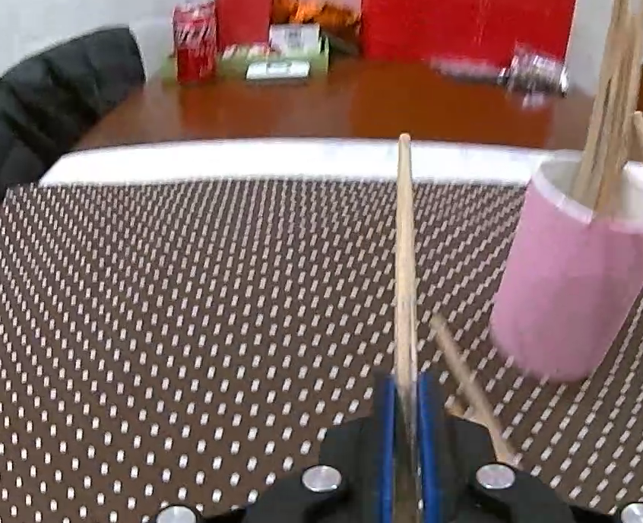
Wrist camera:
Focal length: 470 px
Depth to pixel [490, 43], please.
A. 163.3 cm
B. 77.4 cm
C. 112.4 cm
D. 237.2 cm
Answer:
B. 77.4 cm
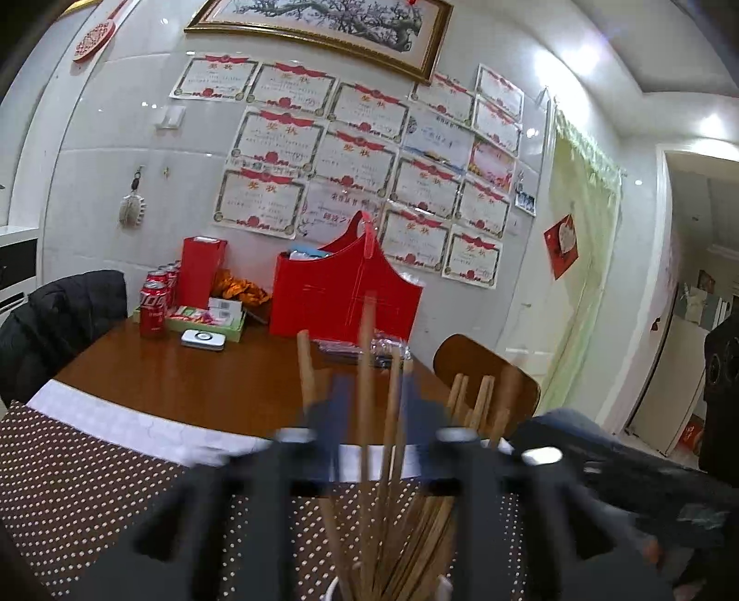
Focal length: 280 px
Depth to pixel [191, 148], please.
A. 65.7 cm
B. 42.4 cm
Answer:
A. 65.7 cm
